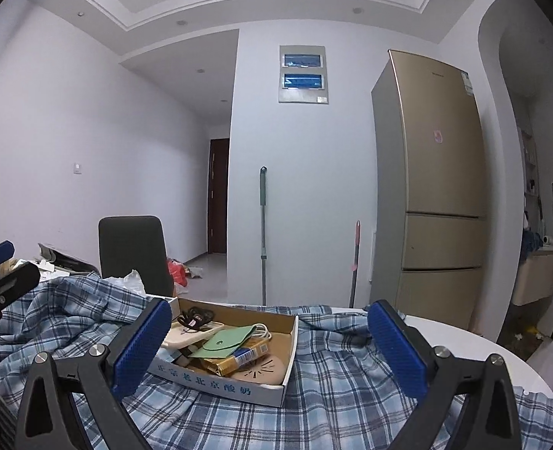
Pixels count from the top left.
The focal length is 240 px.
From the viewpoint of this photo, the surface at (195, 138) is 357.3 cm away.
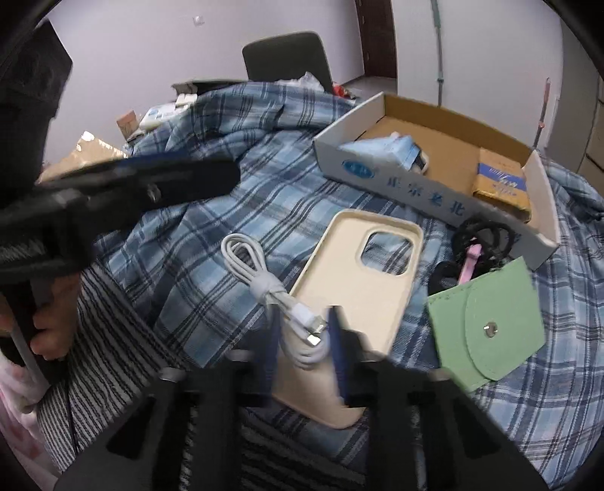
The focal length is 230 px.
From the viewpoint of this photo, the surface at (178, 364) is 11.0 cm away.
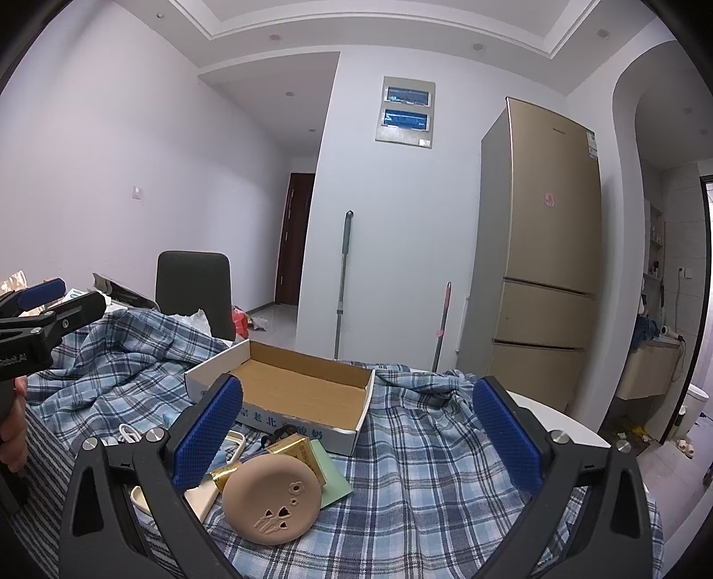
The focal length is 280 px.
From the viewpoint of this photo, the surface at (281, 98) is 211.8 cm away.
